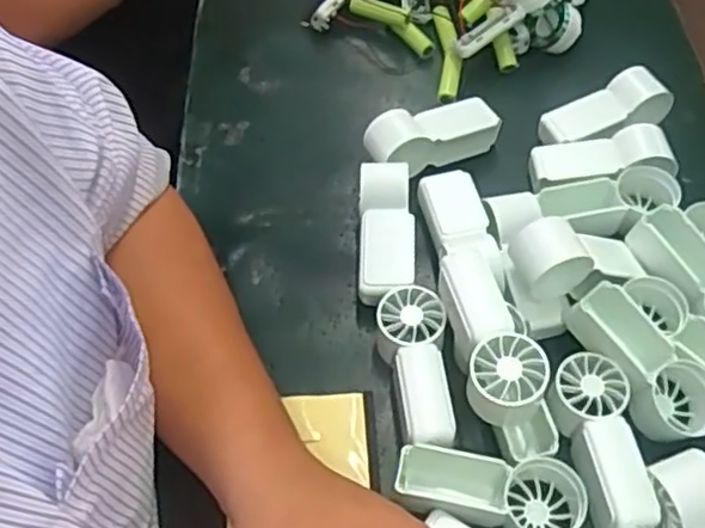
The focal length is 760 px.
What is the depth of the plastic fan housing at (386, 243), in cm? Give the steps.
Edge pixels: (376, 162), (374, 306)
Real size ≈ 9.0 cm
Size in the image = √((376 - 374)² + (306 - 162)²) = 144 px
Distance = focal length · real size / size in the image = 760 · 9.0 / 144 = 47.5 cm
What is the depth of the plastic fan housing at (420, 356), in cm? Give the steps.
Edge pixels: (406, 284), (421, 444)
Real size ≈ 9.0 cm
Size in the image = √((421 - 406)² + (444 - 284)²) = 161 px
Distance = focal length · real size / size in the image = 760 · 9.0 / 161 = 42.5 cm
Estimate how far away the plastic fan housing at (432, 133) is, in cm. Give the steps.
Edge pixels: (363, 144), (501, 126)
Real size ≈ 9.5 cm
Size in the image = √((501 - 363)² + (144 - 126)²) = 139 px
Distance = focal length · real size / size in the image = 760 · 9.5 / 139 = 51.9 cm
